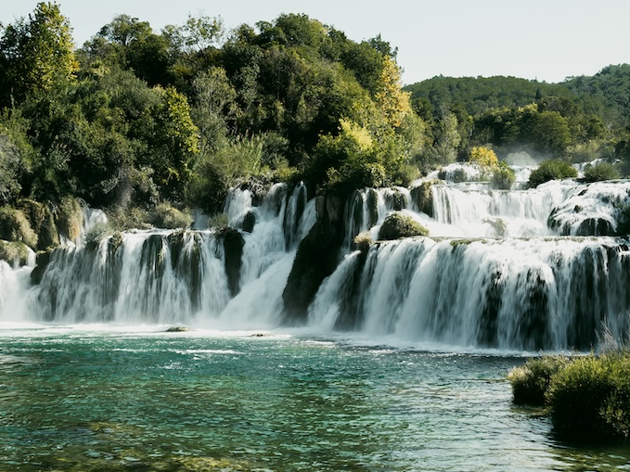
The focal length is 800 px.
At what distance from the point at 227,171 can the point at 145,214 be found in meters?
5.35

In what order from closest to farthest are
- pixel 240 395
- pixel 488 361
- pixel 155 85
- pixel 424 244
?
pixel 240 395 < pixel 488 361 < pixel 424 244 < pixel 155 85

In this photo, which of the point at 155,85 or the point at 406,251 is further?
the point at 155,85

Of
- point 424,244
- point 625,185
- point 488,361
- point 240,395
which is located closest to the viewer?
point 240,395

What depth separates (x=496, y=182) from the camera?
139 feet

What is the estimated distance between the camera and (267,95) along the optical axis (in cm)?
6125

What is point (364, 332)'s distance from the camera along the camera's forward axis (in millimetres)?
30464

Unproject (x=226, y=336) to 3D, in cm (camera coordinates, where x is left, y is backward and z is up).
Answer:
(334, -3061, -381)

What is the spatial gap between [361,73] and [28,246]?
43743mm

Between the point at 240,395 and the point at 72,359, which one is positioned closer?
the point at 240,395

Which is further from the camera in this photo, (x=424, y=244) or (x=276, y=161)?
(x=276, y=161)

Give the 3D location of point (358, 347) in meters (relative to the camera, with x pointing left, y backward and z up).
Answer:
(-1.42, -25.77, -3.59)

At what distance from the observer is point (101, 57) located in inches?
2606

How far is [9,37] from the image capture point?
54.0 metres

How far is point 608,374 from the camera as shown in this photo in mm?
12442

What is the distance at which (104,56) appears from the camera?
6739cm

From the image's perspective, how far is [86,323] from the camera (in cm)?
3720

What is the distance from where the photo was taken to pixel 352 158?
38.8 metres

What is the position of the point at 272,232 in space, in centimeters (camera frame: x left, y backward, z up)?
(216, -4084, 20)

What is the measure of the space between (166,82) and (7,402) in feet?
164

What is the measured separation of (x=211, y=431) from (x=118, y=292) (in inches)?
1038

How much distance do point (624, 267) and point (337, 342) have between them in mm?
9688

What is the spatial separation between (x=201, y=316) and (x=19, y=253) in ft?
31.2
